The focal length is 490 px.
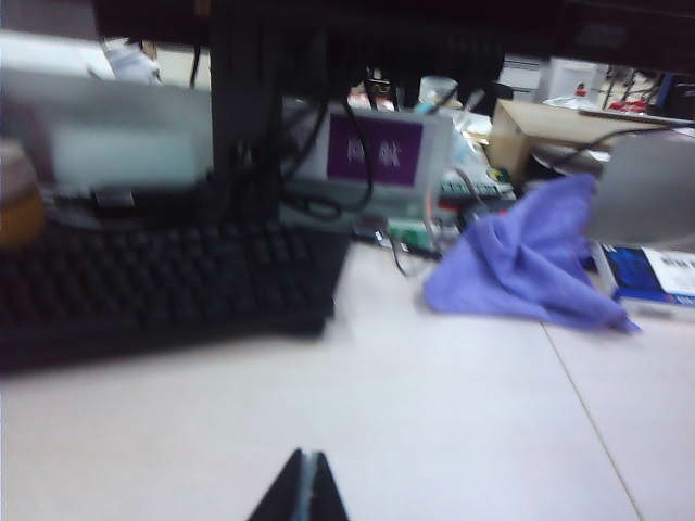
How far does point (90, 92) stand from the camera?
577 mm

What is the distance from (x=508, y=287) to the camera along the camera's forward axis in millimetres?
557

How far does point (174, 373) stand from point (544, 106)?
0.701 metres

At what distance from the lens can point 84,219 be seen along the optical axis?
0.578 m

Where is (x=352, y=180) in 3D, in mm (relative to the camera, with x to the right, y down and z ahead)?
(-5, -100, 605)

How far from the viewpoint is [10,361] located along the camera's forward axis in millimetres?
372

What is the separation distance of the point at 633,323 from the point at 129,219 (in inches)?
22.53

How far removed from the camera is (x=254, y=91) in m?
0.473

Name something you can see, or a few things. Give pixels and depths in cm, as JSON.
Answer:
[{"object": "rag", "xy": [529, 262], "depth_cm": 56.5}]

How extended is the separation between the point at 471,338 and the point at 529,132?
328 millimetres

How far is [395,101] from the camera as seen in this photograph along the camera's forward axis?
2.223 ft

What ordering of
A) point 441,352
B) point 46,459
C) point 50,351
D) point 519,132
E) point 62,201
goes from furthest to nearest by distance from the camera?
point 519,132 > point 62,201 > point 441,352 > point 50,351 > point 46,459

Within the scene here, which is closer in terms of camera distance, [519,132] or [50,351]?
[50,351]

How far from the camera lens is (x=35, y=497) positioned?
0.307 metres

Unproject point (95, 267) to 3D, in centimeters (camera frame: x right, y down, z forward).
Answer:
(-23.3, 0.5, 44.0)

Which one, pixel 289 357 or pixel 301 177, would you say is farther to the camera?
pixel 301 177

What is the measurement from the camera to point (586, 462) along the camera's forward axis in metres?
0.373

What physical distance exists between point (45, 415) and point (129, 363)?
0.230ft
